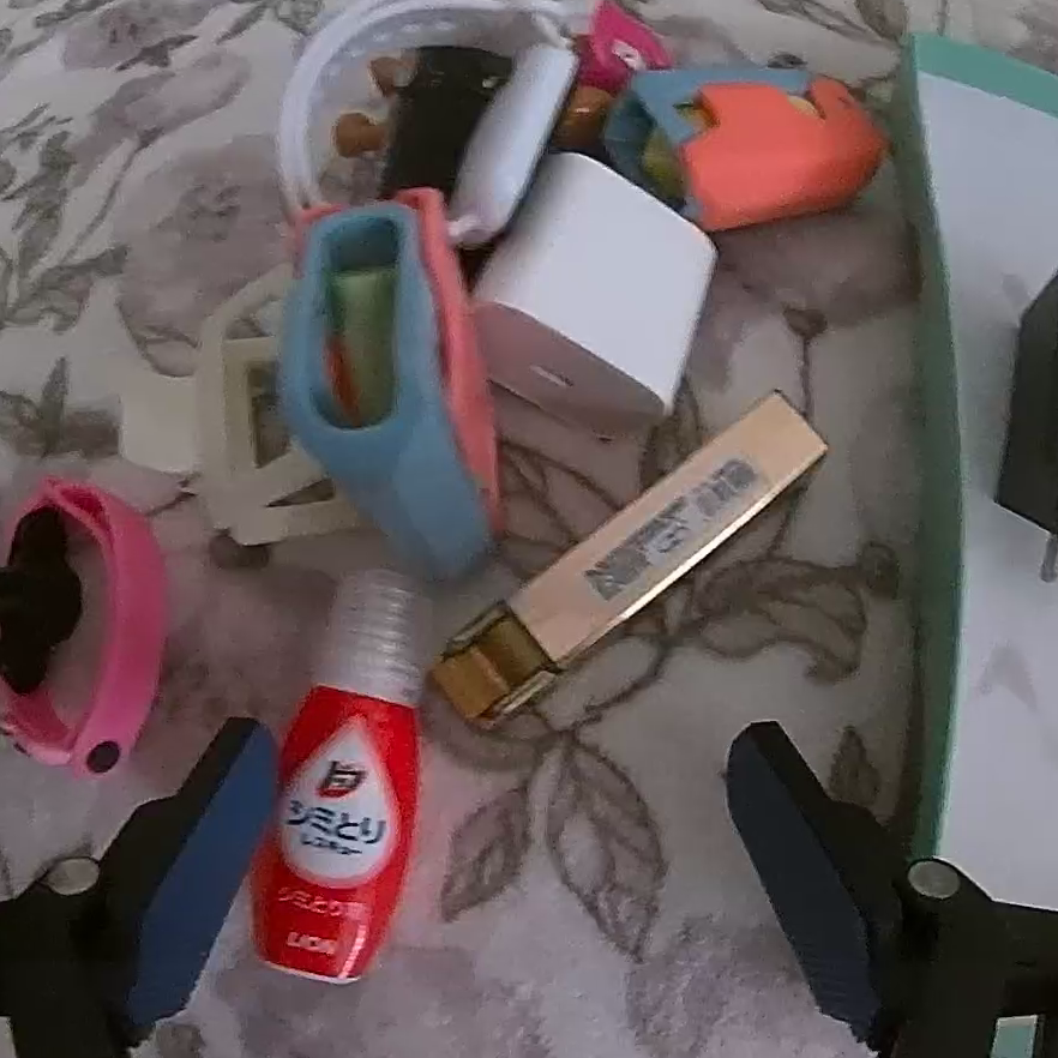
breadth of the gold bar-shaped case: 1.5 cm
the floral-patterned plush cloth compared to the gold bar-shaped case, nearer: the gold bar-shaped case
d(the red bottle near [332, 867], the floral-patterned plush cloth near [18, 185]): 25.7 cm
